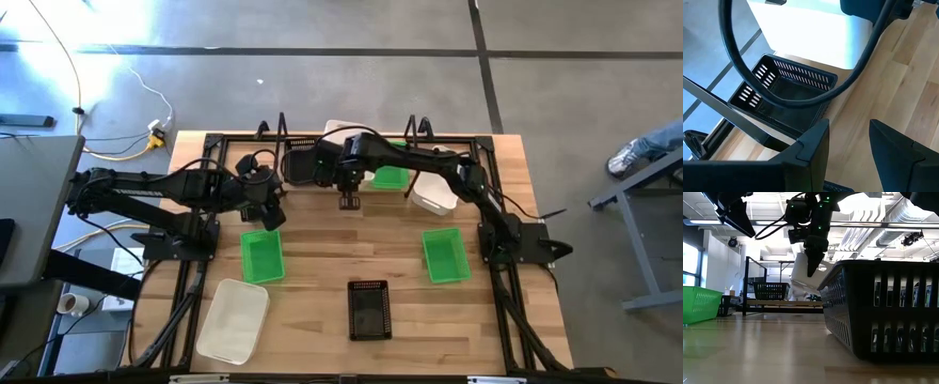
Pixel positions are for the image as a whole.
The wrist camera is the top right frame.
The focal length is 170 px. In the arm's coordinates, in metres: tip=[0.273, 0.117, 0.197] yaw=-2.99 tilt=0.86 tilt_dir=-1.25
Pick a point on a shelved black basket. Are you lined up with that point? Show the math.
Shelved black basket: at (790, 90)
Spot straight below the gripper: (867, 167)
Offset right in the image ≈ -0.140 m
Offset up in the image ≈ 0.143 m
Image right, in the arm's axes = (cos(yaw), sin(yaw)) = (cos(-2.99), sin(-2.99)) = (-0.989, -0.151)
Image up, in the arm's axes = (-sin(yaw), cos(yaw)) = (0.151, -0.989)
Move = offset right × image right + offset up × image up = -0.140 × (-0.989, -0.151) + 0.143 × (0.151, -0.989) = (0.160, -0.120) m
New position = tip + move = (0.273, 0.117) + (0.160, -0.120) = (0.433, -0.003) m
Length of the move = √(0.160² + (-0.120)²) = 0.200 m
Lined up (within 0.02 m)? 0.200 ≥ 0.02, so no
